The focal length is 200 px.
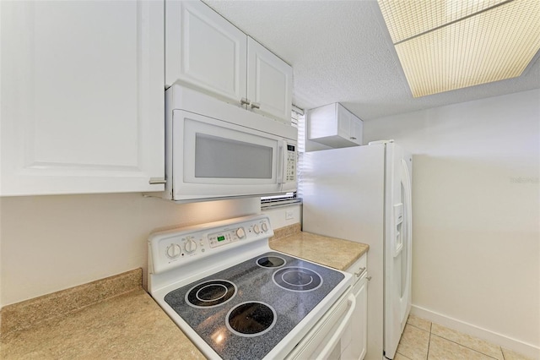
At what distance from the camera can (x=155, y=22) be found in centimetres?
74

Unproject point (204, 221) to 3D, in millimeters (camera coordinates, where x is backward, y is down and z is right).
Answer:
(-1227, 253, -396)

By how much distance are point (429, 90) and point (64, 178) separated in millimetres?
2285

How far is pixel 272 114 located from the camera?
1195 mm

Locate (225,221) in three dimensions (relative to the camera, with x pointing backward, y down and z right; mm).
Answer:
(-1247, 257, -273)

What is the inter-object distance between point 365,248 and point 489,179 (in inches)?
54.4

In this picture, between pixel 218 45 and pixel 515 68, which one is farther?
pixel 515 68

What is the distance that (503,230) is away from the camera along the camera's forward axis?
1.78 m

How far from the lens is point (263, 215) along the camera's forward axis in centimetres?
147

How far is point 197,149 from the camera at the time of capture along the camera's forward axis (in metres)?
0.82

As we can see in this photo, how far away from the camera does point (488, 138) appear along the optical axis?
6.07 feet

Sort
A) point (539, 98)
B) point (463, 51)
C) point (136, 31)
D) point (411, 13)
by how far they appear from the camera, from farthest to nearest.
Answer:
point (539, 98), point (463, 51), point (411, 13), point (136, 31)

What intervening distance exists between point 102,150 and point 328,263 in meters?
1.28

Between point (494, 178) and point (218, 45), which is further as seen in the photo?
point (494, 178)

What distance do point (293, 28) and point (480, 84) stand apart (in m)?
1.55

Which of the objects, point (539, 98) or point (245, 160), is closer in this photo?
point (245, 160)

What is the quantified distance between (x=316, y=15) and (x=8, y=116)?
3.83 feet

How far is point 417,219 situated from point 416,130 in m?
0.96

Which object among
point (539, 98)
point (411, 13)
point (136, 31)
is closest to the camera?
point (136, 31)

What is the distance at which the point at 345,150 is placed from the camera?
1.75 m

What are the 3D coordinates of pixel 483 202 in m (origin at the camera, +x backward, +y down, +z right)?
(-1.86, 0.21, 1.96)

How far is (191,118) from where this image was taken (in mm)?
781

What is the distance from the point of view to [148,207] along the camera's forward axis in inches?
39.8
